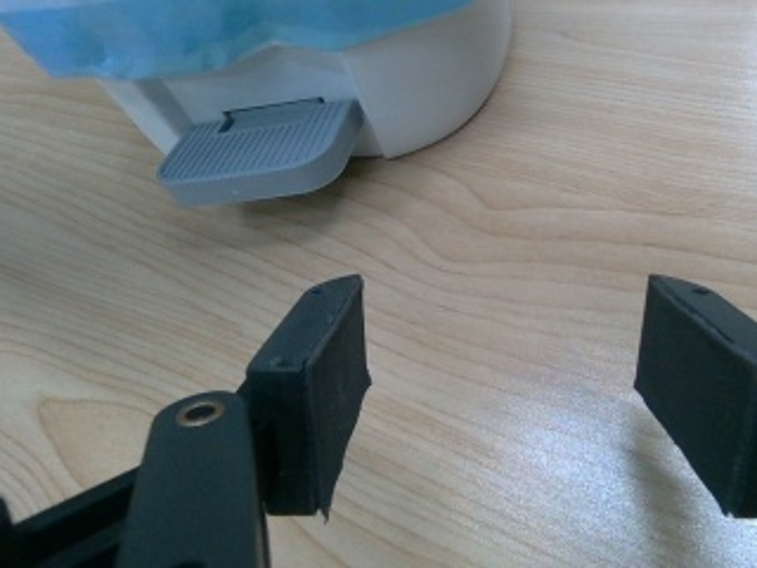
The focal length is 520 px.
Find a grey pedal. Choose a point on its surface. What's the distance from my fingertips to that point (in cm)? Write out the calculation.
Where the fingertips would meet: at (498, 323), depth ≈ 11.2 cm
Grey pedal: at (273, 152), depth ≈ 16.5 cm
Ahead = object depth − fingertip depth = 16.5 − 11.2 = 5.3 cm
Right of the fingertips ≈ -6.8 cm
Down from the fingertips ≈ -5.1 cm
Distance = √(ahead² + right² + down²) = √(5.3² + (-6.8)² + (-5.1)²) = 10.0 cm
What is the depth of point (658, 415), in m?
0.102
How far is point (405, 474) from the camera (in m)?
0.125
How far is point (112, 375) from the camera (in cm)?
16.4
